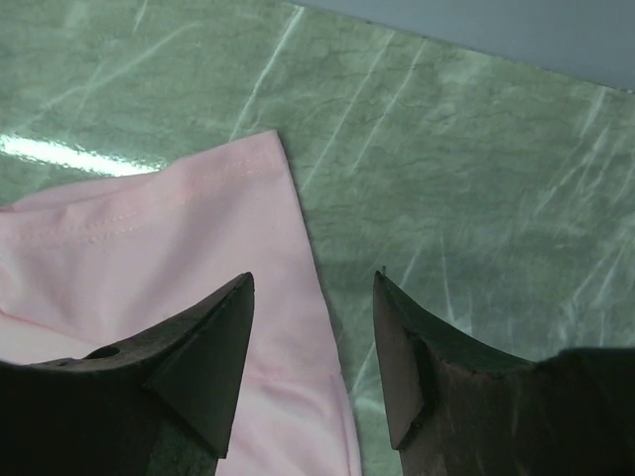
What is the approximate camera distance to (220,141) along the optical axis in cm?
19.5

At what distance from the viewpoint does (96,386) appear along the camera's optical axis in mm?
50

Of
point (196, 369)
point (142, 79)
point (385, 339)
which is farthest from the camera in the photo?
point (142, 79)

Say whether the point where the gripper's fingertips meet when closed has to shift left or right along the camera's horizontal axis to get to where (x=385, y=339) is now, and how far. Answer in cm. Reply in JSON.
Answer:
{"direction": "right", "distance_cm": 2.3}

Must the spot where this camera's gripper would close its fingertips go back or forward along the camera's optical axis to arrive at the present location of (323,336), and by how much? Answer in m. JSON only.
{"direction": "forward", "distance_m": 0.060}

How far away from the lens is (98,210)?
192 mm

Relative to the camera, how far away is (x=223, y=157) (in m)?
0.19

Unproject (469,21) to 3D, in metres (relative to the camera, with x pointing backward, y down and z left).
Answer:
(-0.194, -0.108, -0.072)

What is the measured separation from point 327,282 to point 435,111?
0.10 metres

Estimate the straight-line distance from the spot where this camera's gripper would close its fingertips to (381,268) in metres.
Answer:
0.06

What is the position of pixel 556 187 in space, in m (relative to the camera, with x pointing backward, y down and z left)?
(-0.207, -0.026, -0.123)

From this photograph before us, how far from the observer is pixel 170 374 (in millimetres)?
72

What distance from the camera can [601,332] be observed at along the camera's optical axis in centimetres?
21.8

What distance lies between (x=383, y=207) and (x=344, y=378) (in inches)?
3.75

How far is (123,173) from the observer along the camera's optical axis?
0.19m

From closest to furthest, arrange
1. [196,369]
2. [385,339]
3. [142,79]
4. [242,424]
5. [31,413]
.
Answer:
[31,413], [196,369], [385,339], [142,79], [242,424]

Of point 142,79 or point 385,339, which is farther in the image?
point 142,79

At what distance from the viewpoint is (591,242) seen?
0.21 metres

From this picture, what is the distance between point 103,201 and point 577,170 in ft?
0.81

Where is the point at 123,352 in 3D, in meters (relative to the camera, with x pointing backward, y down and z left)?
(-0.076, 0.023, 0.040)

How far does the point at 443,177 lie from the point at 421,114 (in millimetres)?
34

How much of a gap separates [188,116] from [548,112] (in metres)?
0.18

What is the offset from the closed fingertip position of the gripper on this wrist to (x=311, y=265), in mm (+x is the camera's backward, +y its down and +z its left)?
(-55, -3, 2)

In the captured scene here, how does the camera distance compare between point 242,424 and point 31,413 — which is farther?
point 242,424

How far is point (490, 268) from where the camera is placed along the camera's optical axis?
0.689 feet

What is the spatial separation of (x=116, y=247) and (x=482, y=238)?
189 millimetres
